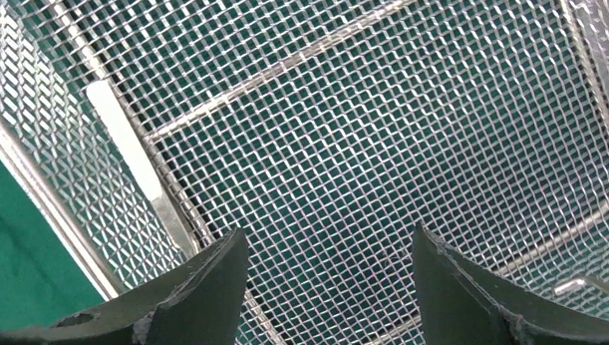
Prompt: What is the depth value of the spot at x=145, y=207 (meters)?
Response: 0.20 m or so.

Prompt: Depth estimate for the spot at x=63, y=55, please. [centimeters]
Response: The camera is 20 cm from the spot at x=63, y=55.

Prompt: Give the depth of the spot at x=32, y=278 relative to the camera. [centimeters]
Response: That's 22 cm.

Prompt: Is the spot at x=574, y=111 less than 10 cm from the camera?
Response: no

